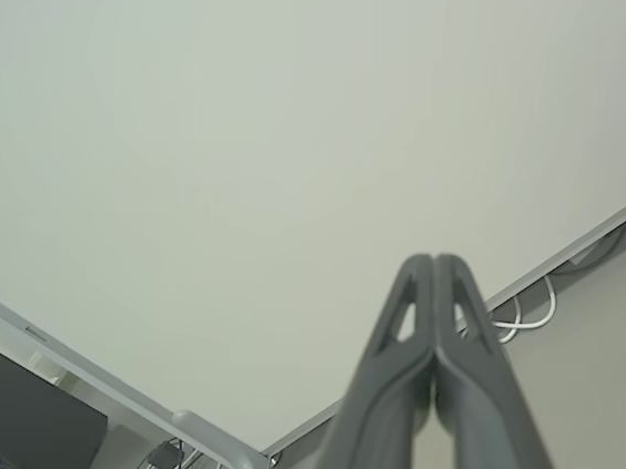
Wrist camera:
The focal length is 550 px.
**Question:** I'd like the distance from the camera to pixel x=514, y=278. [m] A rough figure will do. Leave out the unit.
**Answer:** 0.76

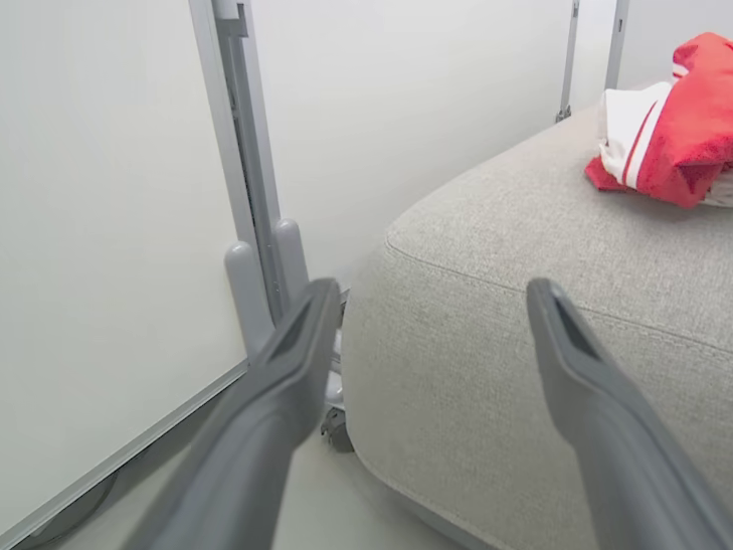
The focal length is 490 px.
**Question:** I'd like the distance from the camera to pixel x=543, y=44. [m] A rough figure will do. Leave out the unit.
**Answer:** 1.17

